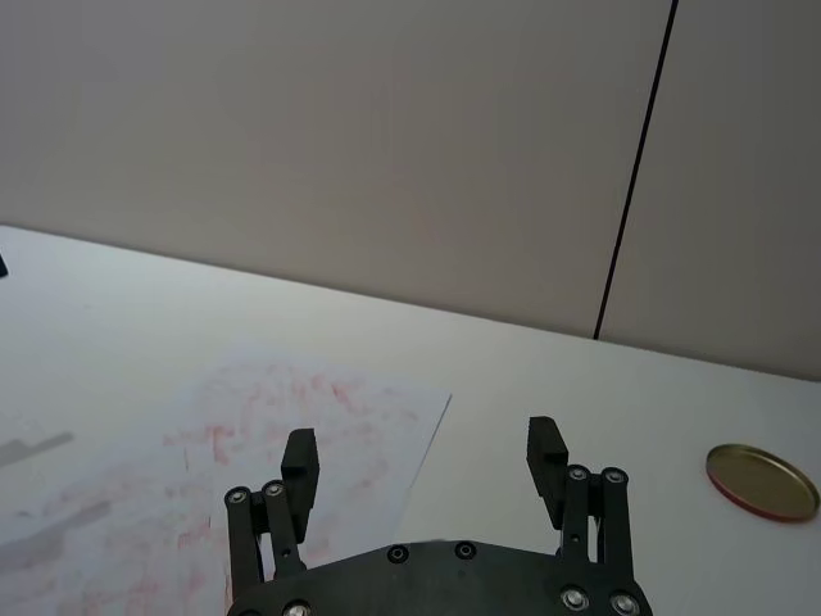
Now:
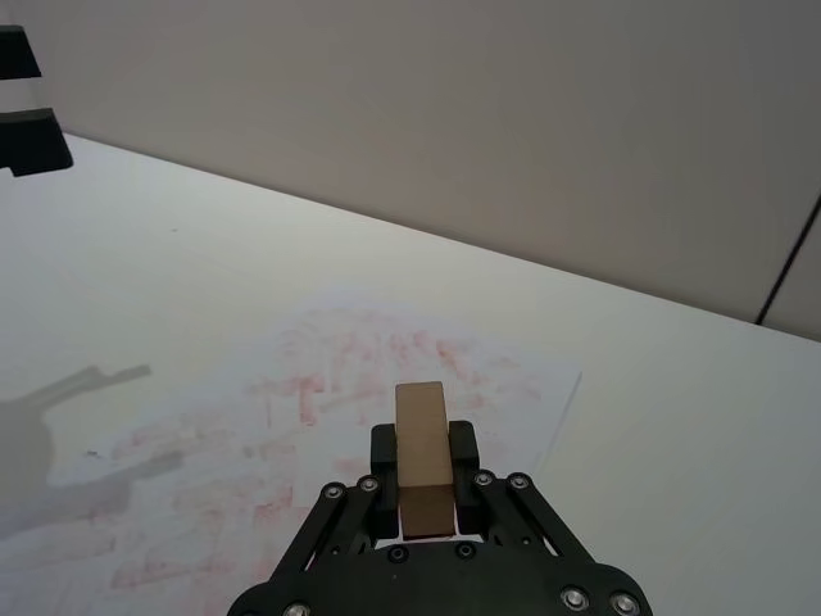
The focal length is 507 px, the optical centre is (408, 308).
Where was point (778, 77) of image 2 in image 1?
[569, 155]
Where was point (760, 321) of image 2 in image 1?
[596, 336]
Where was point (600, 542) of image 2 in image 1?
[461, 522]
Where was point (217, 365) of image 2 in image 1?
[136, 424]
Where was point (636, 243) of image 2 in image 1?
[493, 283]
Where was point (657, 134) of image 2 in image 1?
[494, 197]
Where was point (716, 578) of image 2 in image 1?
[544, 535]
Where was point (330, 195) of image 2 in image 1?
[232, 261]
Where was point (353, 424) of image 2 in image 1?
[261, 459]
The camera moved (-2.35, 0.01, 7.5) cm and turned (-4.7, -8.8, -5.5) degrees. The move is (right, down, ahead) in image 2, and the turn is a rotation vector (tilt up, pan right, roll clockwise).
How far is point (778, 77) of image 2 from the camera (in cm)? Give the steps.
Match in image 1: (569, 155)
Lens distortion: small
Without the rotation = (569, 155) rotated by (4.7, 8.8, 5.5) degrees = (684, 118)
Shift in x = 684 − 778 = -94 px
Pixels from centre = 684 − 408 = 276 px
Depth = (focal length × move right − pixels from centre × move ahead) / shift = (507 × (-2.35) − 276 × 7.5) / (-94) = (-1191.45 − 2070) / (-94) = -3261.45 / (-94) = 34.7 cm
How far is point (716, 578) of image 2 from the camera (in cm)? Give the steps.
Match in image 1: (544, 535)
Lens distortion: small
Without the rotation = (544, 535) rotated by (4.7, 8.8, 5.5) degrees = (604, 513)
Shift in x = 604 − 716 = -112 px
Pixels from centre = 604 − 408 = 196 px
Depth = (focal length × move right − pixels from centre × move ahead) / shift = (507 × (-2.35) − 196 × 7.5) / (-112) = (-1191.45 − 1470) / (-112) = -2661.45 / (-112) = 23.8 cm
